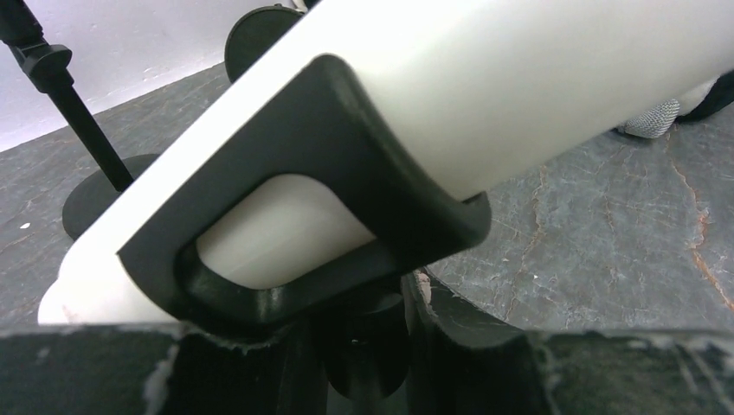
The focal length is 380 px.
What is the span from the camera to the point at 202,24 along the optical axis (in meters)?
0.535

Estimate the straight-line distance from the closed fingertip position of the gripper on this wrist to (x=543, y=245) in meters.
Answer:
0.197

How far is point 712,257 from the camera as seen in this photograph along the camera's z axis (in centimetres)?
27.9

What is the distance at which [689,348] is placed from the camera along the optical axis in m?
0.032

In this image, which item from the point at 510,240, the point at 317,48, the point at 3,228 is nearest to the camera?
the point at 317,48

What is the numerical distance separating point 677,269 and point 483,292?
147 millimetres

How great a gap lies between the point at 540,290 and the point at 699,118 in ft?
0.998

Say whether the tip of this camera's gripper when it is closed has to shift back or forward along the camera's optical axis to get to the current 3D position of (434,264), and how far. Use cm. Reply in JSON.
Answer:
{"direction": "forward", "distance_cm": 13.2}

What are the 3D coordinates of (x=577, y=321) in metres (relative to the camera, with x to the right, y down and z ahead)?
(0.137, 0.075, 0.248)

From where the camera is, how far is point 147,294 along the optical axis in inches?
2.34

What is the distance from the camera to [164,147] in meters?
0.402

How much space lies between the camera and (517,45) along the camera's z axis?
0.148 ft

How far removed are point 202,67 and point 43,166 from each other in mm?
241

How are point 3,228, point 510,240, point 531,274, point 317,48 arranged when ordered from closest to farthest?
point 317,48 → point 531,274 → point 510,240 → point 3,228

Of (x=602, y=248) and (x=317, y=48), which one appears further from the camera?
(x=602, y=248)

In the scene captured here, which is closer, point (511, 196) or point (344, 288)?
point (344, 288)

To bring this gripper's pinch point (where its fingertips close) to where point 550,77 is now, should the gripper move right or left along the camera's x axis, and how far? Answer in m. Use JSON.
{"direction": "right", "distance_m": 0.024}

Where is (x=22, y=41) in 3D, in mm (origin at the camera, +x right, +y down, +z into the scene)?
(-215, -103, 229)

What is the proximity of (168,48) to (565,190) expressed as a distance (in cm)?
53.3

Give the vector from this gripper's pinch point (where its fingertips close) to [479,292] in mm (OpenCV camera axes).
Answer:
(77, 41, 116)

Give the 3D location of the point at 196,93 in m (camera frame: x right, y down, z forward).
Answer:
(-0.228, -0.149, 0.482)

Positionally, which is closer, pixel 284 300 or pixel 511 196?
pixel 284 300

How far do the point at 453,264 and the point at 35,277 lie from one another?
32.3cm

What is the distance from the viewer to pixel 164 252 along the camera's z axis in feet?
0.185

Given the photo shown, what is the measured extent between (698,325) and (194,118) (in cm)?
50.1

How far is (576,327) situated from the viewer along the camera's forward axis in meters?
0.245

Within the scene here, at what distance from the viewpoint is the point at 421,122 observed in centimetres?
5.0
